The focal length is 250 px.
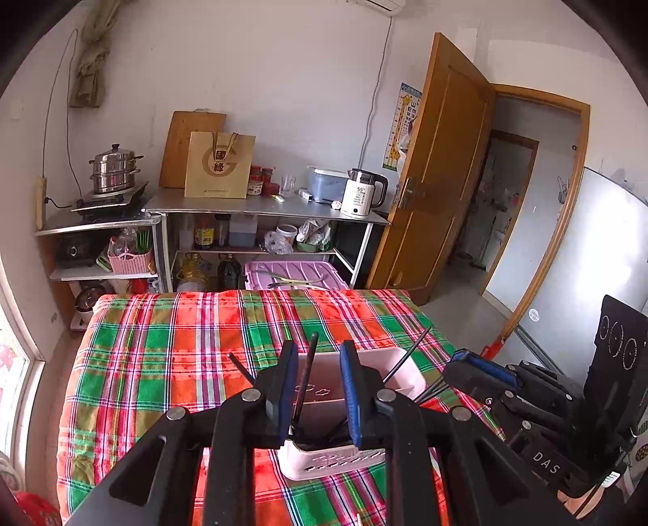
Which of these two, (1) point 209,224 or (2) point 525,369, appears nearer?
(2) point 525,369

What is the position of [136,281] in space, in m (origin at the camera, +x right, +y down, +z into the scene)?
(-1.011, -0.012, 1.093)

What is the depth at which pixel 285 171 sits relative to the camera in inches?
54.32

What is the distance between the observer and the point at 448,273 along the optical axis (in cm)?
285.3

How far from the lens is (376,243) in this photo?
142.5 centimetres

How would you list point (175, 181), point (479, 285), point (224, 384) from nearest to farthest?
point (224, 384), point (175, 181), point (479, 285)

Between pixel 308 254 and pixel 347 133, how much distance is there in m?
0.838

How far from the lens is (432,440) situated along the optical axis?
0.063 meters

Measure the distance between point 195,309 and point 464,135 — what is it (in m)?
1.720

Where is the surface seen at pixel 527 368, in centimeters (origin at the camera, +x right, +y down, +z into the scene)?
(14.0, 5.8, 11.8)

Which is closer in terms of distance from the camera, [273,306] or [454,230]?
[273,306]

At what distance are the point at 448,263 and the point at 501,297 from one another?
971 millimetres

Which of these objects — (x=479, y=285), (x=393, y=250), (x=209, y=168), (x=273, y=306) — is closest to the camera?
(x=273, y=306)

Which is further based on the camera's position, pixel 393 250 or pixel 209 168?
pixel 393 250

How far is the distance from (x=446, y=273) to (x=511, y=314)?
982 mm

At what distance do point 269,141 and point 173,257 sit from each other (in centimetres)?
83.7

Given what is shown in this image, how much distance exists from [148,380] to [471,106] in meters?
1.968

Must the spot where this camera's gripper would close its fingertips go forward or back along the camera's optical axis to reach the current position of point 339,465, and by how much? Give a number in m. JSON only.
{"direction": "forward", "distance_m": 0.111}

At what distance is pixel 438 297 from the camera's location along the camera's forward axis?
2273mm

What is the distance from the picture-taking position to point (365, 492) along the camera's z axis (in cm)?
22.9

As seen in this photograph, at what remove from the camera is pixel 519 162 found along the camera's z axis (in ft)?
6.955

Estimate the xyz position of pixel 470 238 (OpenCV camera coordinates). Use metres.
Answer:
(2.236, -0.665, 3.221)

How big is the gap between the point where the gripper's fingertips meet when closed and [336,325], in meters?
0.386

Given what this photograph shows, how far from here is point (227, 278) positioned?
4.831ft

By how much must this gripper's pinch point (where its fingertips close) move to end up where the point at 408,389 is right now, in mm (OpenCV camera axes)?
(99, 85, 122)

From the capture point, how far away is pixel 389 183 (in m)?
1.651

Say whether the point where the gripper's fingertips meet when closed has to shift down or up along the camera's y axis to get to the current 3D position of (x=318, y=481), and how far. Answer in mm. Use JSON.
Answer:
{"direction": "down", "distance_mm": 212}
